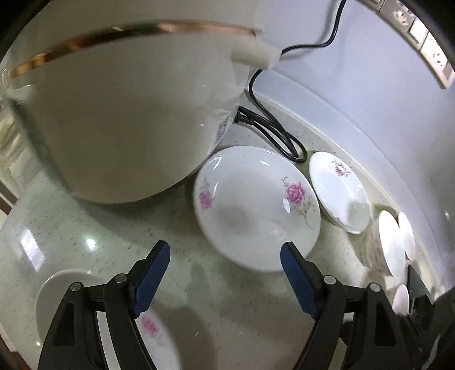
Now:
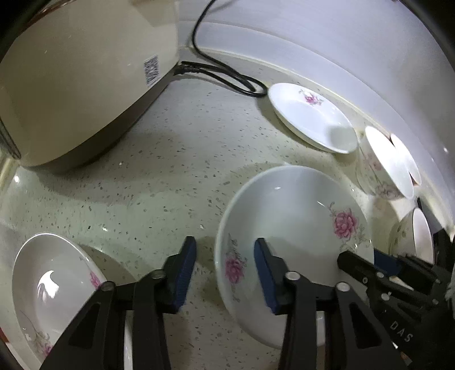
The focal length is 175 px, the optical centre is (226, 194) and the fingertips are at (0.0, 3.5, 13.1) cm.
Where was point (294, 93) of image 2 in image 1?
[328, 163]
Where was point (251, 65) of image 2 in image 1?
[298, 126]
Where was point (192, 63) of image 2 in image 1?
[246, 111]
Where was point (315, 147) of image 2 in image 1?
[335, 223]
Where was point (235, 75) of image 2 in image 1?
[281, 136]
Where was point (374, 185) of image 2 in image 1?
[372, 263]
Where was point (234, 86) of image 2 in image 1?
[278, 145]
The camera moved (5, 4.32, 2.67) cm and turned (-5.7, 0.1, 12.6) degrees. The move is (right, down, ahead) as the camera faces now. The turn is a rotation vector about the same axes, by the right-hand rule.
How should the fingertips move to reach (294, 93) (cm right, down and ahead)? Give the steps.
In image 1: (328, 163)
Lens distortion: too large to triangulate
Estimated depth ≈ 22.5 cm
Right of the camera ≈ 10.6 cm
Down from the camera ≈ -15.7 cm
From the fingertips = (right, down, depth) - fingertips = (10.6, -15.7, 22.5) - (0.0, 3.5, 13.1) = (10.6, -19.2, 9.4) cm
Would closing now pinch that exact spot? no
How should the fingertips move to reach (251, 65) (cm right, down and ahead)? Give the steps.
In image 1: (298, 126)
Lens distortion: large, but it has little effect on this depth
With the camera's turn undone = (298, 126) rotated by (5.7, -0.1, -12.6) degrees = (282, 90)
Parallax in x = 282 - 251 = 31 px
Pixels from centre = 282 - 226 = 56 px
Depth = (focal length * move right - pixels from centre * move ahead) / parallax = (175 * 5 - 56 * 2.67) / 31 = (875 - 149.52) / 31 = 725.48 / 31 = 23.4 cm
Right of the camera ≈ 4.3 cm
Down from the camera ≈ -21.6 cm
From the fingertips = (right, down, depth) - fingertips = (4.3, -21.6, 23.4) - (0.0, 3.5, 13.1) = (4.3, -25.1, 10.3) cm
Would closing now pinch that exact spot? no
